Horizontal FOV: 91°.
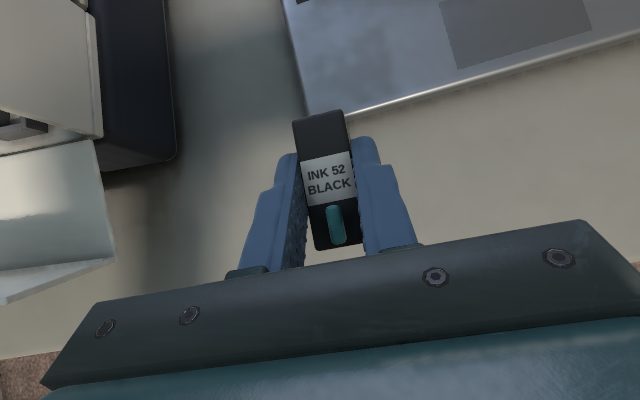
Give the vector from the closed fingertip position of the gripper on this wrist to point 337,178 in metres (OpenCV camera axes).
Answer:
(0.003, 0.008, -0.016)

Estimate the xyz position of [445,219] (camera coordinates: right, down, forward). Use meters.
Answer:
(0.107, 0.017, 0.268)

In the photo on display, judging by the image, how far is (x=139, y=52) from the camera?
0.882ft

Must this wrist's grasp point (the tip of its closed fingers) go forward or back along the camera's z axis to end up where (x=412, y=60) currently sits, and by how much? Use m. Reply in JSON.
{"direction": "forward", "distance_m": 0.111}

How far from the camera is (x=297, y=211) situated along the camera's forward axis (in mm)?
120

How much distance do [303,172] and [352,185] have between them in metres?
0.022

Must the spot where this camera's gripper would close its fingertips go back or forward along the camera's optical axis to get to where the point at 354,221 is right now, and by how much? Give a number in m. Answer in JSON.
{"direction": "back", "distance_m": 0.018}

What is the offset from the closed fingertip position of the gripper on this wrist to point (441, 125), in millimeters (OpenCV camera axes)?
(101, -47, 121)

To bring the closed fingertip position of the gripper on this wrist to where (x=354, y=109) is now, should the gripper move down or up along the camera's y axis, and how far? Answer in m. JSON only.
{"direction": "up", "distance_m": 0.060}

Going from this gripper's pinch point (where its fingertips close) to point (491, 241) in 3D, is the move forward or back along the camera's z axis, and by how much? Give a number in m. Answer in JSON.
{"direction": "back", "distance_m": 0.091}

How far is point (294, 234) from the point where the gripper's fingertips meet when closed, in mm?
53

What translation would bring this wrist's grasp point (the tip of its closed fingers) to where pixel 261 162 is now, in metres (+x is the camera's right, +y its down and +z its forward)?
(-0.060, -0.018, 0.148)

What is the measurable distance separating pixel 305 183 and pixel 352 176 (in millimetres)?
21

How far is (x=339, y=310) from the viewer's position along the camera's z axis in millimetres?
58

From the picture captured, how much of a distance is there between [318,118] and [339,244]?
0.056m

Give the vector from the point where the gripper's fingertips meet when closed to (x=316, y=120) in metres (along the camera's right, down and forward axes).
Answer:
(-0.006, -0.017, -0.013)

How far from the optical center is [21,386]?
1.228 m

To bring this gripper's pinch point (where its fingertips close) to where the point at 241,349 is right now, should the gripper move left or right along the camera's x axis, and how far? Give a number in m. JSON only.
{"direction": "left", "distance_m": 0.019}

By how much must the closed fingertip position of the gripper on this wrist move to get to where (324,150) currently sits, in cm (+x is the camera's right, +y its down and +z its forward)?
(-0.2, -0.4, -1.4)

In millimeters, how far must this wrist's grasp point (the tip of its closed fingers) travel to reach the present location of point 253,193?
163
